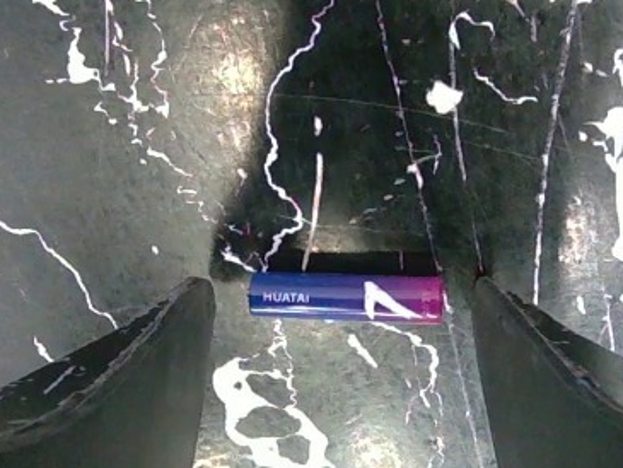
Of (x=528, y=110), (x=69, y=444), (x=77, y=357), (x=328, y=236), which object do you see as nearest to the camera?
(x=69, y=444)

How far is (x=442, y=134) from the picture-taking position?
0.444ft

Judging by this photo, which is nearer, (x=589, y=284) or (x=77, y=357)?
(x=77, y=357)

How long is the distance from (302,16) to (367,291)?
5.9 centimetres

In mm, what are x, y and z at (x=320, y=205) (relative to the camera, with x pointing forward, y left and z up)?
(147, -2, 6)

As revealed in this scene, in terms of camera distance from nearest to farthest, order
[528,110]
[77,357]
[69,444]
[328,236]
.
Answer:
1. [69,444]
2. [77,357]
3. [528,110]
4. [328,236]

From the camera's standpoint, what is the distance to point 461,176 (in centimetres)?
13.9

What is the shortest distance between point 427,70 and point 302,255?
50mm

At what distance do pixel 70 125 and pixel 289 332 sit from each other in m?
0.069

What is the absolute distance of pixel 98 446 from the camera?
0.080 metres

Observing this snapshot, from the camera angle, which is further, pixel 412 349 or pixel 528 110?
pixel 412 349

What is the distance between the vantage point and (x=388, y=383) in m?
0.166

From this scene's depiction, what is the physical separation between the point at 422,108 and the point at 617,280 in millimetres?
58

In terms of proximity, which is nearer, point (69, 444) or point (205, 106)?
point (69, 444)

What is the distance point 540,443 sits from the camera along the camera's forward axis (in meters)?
0.095

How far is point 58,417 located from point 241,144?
0.256ft

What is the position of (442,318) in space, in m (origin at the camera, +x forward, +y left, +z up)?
(0.155, -0.031, -0.020)

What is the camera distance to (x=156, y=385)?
0.340 ft

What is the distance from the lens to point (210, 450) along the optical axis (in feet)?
0.608

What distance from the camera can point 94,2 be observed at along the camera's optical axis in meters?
0.135

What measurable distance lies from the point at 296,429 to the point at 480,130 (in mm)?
93

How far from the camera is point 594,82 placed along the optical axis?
12.6 centimetres

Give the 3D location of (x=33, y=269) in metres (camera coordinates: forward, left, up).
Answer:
(0.168, 0.068, -0.008)
